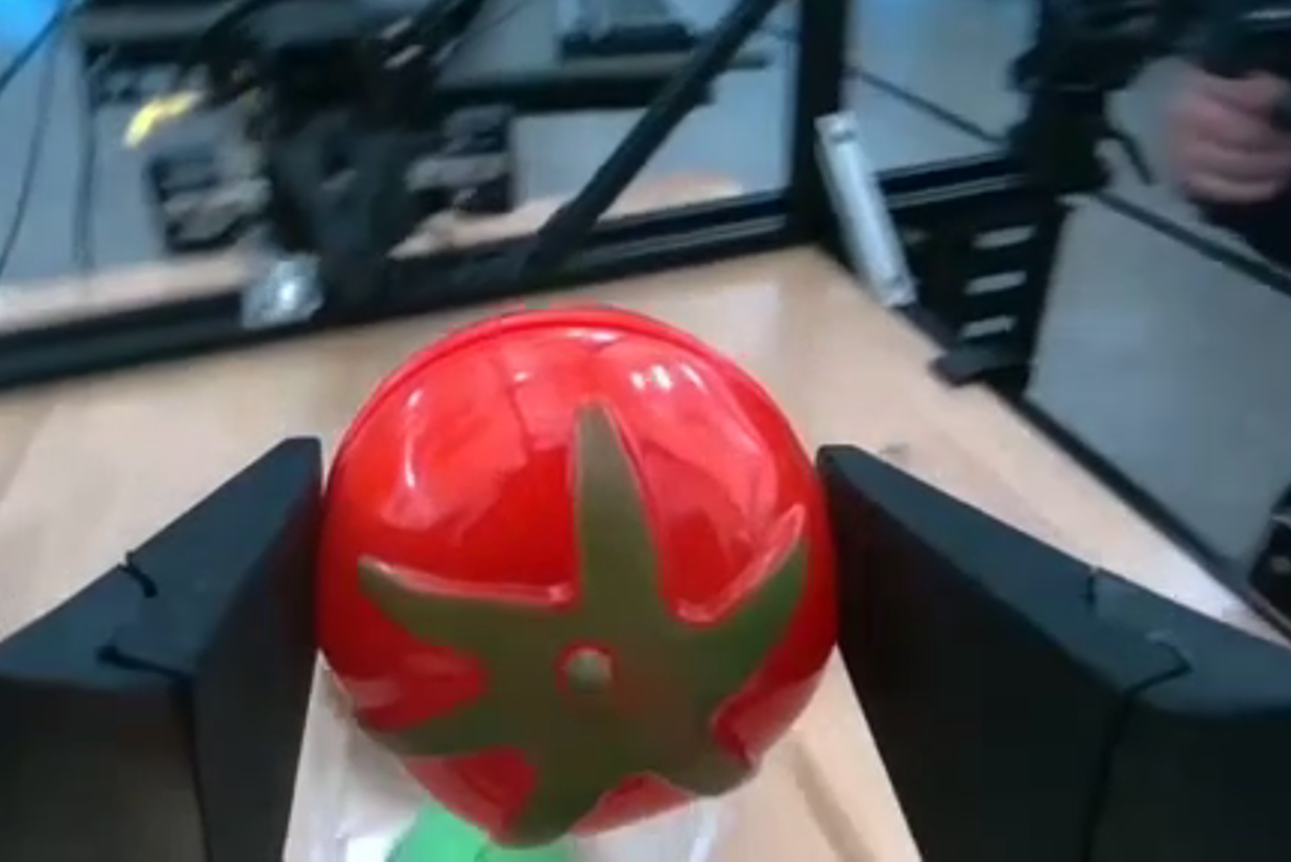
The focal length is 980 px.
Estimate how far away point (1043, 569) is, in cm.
7.6
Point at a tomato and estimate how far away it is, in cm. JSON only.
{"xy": [577, 587], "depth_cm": 8.4}
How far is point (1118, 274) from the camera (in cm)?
242.7
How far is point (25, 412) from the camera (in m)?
0.662
